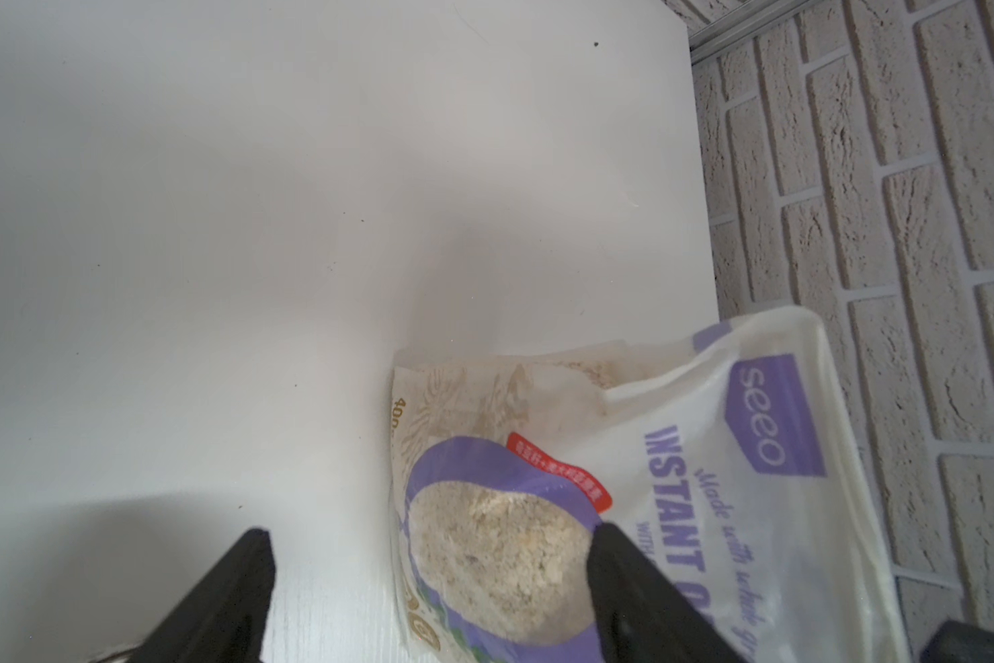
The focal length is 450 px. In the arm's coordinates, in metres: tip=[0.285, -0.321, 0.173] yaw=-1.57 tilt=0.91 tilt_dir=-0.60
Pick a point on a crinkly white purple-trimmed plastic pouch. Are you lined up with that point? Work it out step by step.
Crinkly white purple-trimmed plastic pouch: at (689, 441)
Going straight down, the gripper lands at: (245, 459)
Gap right in the picture ≈ 0.100 m
Gap up in the picture ≈ 0.013 m
Picture right, in the arm's axes = (cos(yaw), sin(yaw)) = (cos(-1.57), sin(-1.57)) = (0.001, -1.000)
Picture up, in the arm's axes = (-sin(yaw), cos(yaw)) = (1.000, 0.001)
Move = gap right * picture right + gap up * picture up = 0.100 * (0.001, -1.000) + 0.013 * (1.000, 0.001) = (0.013, -0.100) m
Goal = tip + move = (0.285, -0.321) + (0.013, -0.100) = (0.298, -0.421) m
Distance to move = sqrt(0.013^2 + (-0.100)^2) = 0.101 m
Lined up (within 0.02 m)? 0.101 >= 0.02, so no
